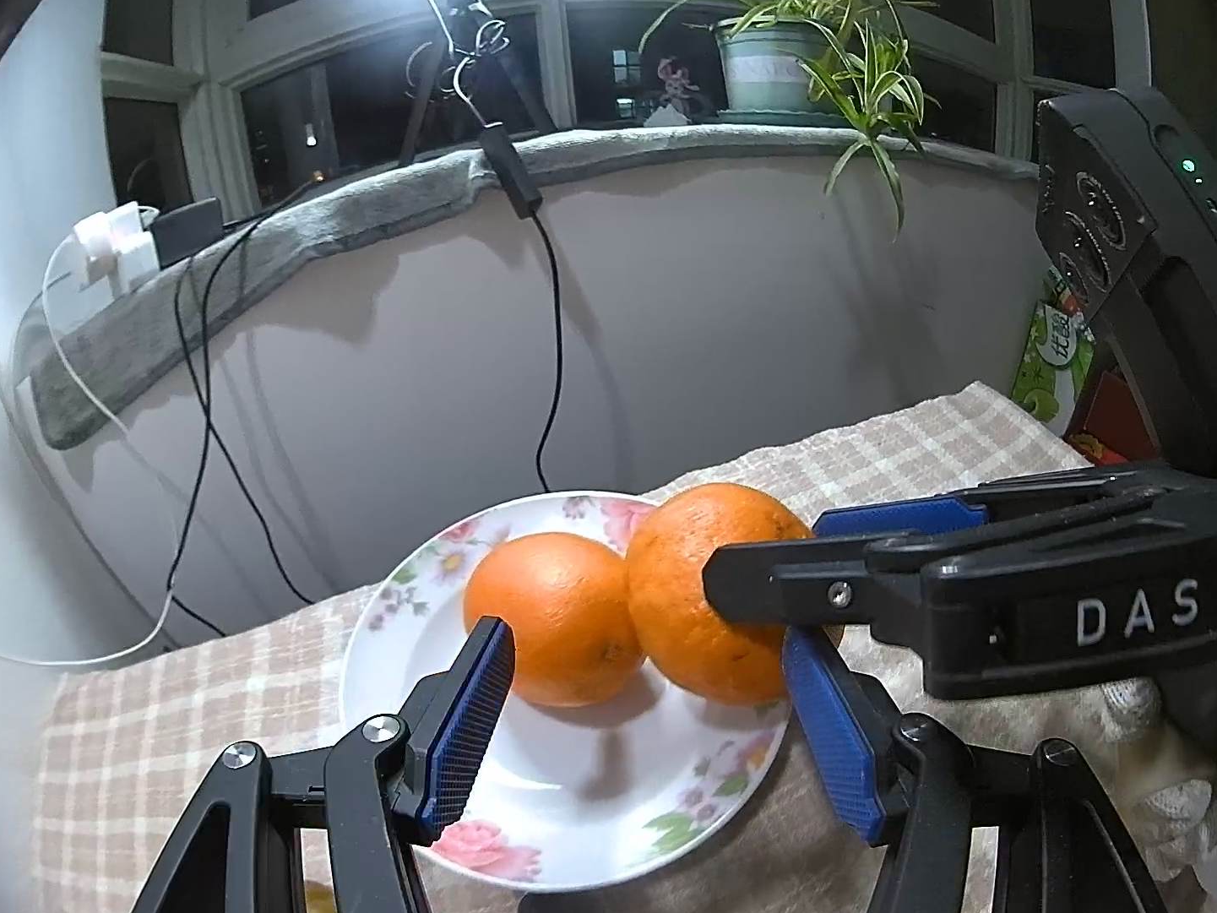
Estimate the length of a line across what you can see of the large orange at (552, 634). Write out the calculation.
Physical size ≈ 5.9 cm
Edges: (533, 535), (567, 706)
Size in the image = √((567 - 533)² + (706 - 535)²) = 174 px
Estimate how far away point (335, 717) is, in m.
0.19
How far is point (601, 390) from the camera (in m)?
0.42
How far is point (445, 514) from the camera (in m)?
0.43
